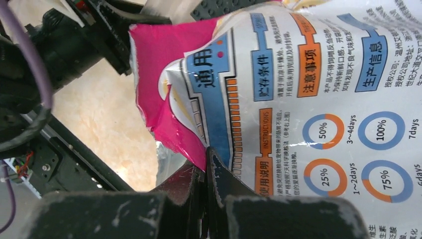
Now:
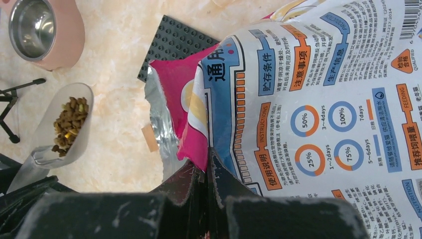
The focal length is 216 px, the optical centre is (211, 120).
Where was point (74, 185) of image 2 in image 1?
[66, 120]
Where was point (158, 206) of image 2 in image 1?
on the gripper
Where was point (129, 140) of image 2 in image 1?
hidden
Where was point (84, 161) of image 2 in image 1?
[87, 95]
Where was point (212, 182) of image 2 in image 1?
on the gripper
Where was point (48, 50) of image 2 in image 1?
out of view
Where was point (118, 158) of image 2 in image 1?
[131, 105]
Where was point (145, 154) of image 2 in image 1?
hidden
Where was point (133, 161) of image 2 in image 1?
hidden
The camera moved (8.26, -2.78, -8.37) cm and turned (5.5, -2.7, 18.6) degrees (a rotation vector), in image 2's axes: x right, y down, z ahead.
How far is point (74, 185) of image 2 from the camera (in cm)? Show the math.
In image 1: (66, 120)
Lens distortion: small
Corrected for the turn = (66, 120) rotated by (-5.5, 2.7, -18.6) degrees = (89, 184)
Parallax in x = 89 - 74 = 15 px
Pixels from centre = 89 - 211 = -122 px
Depth = (focal length * move right - pixels from centre * move ahead) / parallax = (216 * 8.26 - (-122) * (-8.37)) / 15 = (1784.16 - 1021.14) / 15 = 763.02 / 15 = 50.9 cm
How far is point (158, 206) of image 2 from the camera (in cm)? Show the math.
In image 1: it moves with the camera, so can't triangulate
Estimated depth ≈ 3.3 cm
